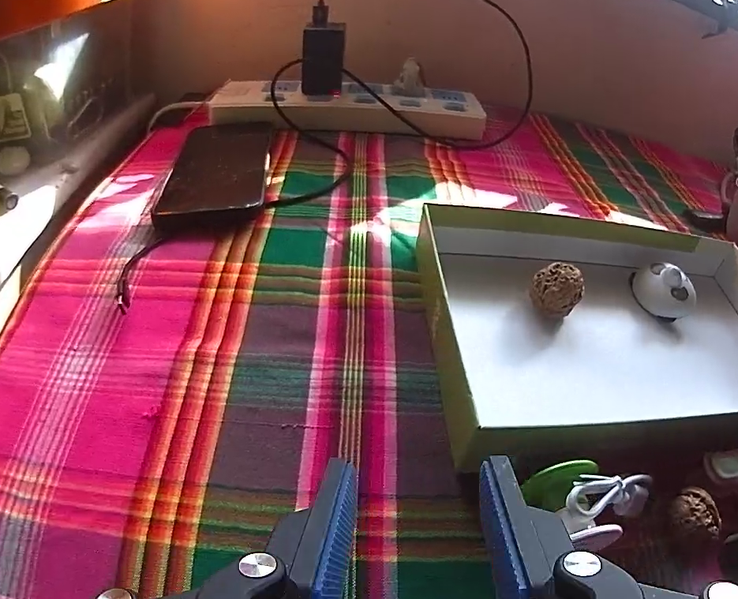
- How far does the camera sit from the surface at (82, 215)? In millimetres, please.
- Approx. 307mm.
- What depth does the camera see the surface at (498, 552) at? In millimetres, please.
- Approx. 82mm.
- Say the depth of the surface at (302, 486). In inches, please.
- Approx. 7.1in.
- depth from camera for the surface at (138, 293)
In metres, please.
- Approx. 0.253m.
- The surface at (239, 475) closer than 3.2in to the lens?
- Nope.
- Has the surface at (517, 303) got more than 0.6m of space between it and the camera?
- Nope.
